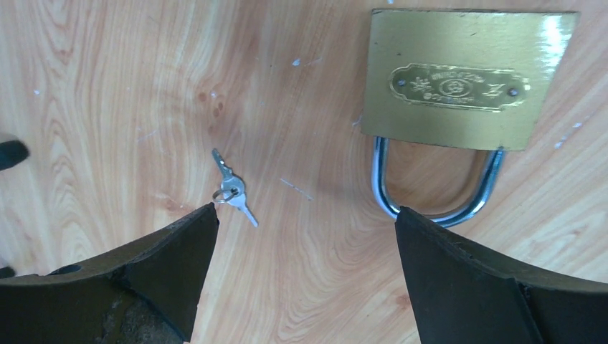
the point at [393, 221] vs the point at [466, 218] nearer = The point at [466, 218].
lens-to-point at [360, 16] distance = 12.8 cm.
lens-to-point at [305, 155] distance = 17.0 cm.
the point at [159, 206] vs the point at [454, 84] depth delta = 11.0 cm.
